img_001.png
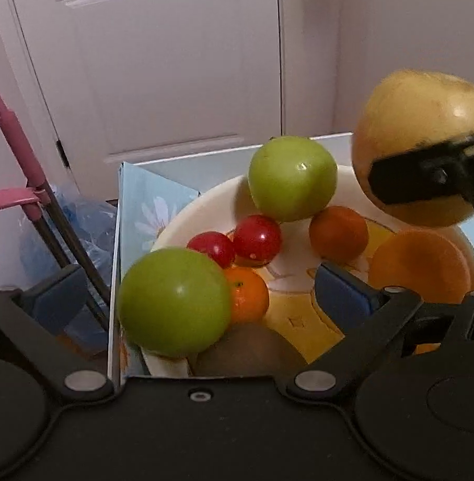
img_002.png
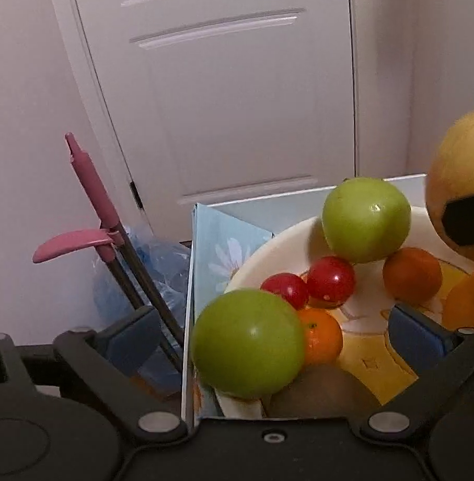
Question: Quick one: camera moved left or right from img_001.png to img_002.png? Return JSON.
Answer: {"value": "left"}

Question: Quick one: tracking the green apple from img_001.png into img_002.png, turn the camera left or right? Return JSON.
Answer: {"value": "right"}

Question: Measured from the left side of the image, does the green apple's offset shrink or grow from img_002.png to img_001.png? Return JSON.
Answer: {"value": "shrink"}

